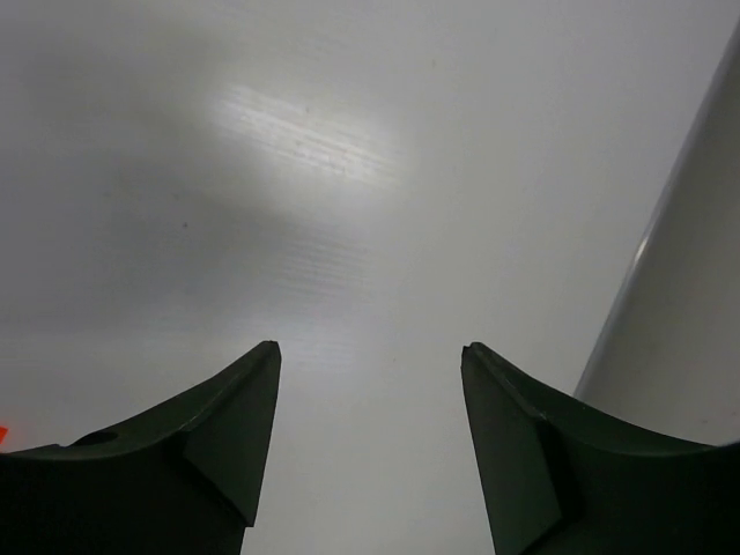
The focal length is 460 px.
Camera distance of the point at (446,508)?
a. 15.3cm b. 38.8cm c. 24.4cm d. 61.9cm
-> b. 38.8cm
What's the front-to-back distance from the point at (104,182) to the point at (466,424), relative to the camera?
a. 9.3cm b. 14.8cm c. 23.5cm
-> b. 14.8cm
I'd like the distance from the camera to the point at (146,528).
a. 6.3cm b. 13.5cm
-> a. 6.3cm
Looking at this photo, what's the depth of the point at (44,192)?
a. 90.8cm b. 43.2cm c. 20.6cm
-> c. 20.6cm
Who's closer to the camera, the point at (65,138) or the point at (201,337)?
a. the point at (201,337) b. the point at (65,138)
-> b. the point at (65,138)
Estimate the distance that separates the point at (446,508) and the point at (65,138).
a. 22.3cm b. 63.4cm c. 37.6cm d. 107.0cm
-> c. 37.6cm
